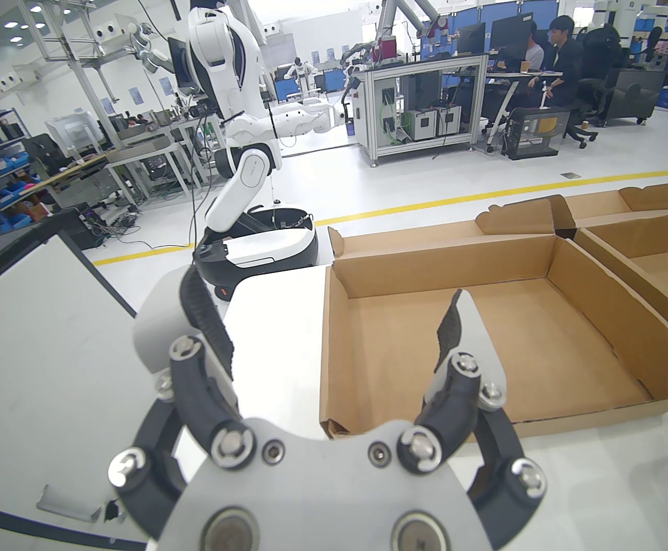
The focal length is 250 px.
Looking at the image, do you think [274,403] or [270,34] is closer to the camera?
[274,403]

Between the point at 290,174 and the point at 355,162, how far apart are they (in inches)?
32.11

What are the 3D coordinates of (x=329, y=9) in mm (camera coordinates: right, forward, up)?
(60, 3897, 4536)

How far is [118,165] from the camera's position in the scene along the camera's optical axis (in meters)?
3.145

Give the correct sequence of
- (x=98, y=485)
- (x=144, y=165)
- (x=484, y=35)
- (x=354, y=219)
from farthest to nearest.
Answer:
(x=144, y=165) → (x=484, y=35) → (x=354, y=219) → (x=98, y=485)

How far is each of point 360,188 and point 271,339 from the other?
92.83 inches

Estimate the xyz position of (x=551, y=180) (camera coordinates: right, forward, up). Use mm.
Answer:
(1940, 2016, 838)

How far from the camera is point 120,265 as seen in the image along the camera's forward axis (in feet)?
7.250

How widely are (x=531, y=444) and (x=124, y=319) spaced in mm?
641

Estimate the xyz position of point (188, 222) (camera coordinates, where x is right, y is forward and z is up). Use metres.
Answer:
(-1.461, 2.623, 0.603)

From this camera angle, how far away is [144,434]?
0.237 ft

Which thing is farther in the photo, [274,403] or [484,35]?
[484,35]

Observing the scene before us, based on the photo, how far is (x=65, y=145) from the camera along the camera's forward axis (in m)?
2.691

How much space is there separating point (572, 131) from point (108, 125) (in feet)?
18.749

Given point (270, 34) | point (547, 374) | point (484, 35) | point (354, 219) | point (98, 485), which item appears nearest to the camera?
point (547, 374)

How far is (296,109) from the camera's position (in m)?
0.999

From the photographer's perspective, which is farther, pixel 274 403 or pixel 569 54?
pixel 569 54

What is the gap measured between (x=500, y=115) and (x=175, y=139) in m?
3.839

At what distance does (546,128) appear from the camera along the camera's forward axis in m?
2.365

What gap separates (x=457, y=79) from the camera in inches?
117.30

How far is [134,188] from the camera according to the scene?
3535 millimetres

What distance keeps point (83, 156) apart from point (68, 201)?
73.5 centimetres

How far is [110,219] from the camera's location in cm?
317.8
